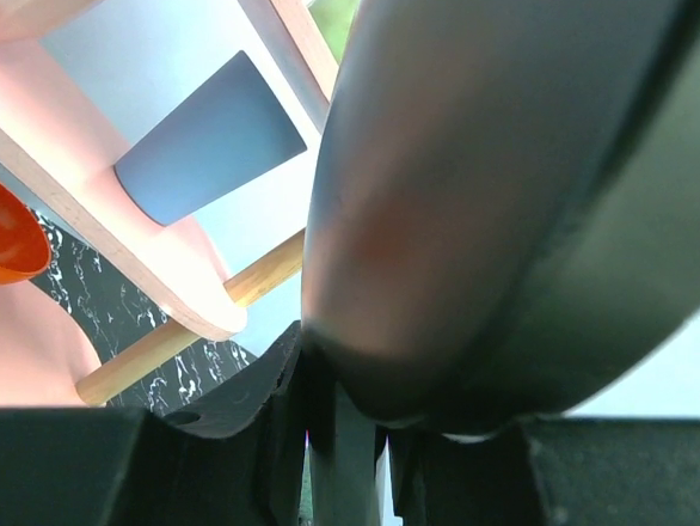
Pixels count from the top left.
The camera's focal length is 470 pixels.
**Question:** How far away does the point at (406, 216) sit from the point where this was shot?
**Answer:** 73 millimetres.

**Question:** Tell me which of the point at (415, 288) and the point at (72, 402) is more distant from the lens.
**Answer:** The point at (72, 402).

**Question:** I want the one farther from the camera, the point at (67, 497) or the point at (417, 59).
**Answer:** The point at (417, 59).

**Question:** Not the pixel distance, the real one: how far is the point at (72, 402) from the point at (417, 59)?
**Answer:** 446 millimetres.

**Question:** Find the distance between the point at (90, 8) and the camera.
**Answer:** 274 millimetres.

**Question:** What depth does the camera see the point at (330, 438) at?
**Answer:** 100 millimetres.

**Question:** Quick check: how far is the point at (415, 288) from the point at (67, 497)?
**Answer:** 49 millimetres.

